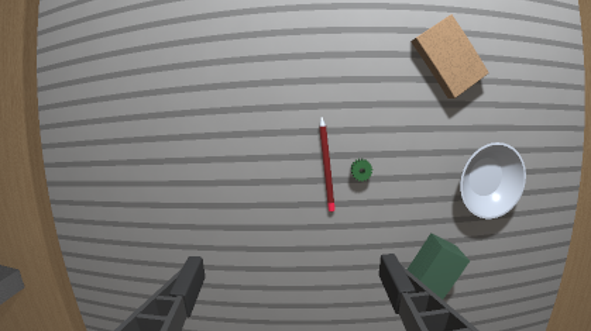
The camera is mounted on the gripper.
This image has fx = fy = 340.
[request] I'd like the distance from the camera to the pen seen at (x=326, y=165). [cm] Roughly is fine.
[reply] 43 cm.
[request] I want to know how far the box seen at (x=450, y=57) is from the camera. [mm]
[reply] 371 mm.
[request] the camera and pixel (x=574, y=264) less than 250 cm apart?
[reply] Yes.
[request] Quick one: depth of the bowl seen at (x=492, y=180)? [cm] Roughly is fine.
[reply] 42 cm.
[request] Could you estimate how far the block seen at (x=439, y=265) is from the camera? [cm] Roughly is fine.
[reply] 40 cm.
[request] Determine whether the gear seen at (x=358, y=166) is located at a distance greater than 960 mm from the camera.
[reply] No.
